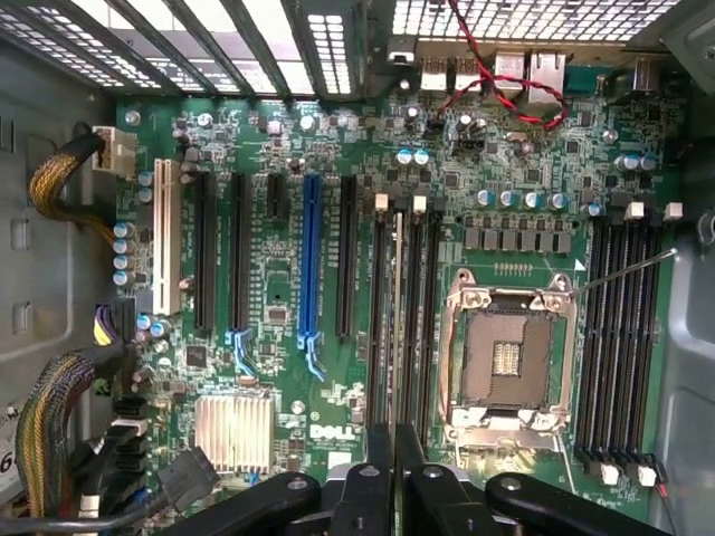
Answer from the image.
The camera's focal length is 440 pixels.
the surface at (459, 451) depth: 26.0 centimeters.
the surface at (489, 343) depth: 25.5 centimeters.
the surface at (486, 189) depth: 25.0 centimeters.
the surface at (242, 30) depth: 16.8 centimeters.
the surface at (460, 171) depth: 25.0 centimeters.
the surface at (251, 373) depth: 24.5 centimeters.
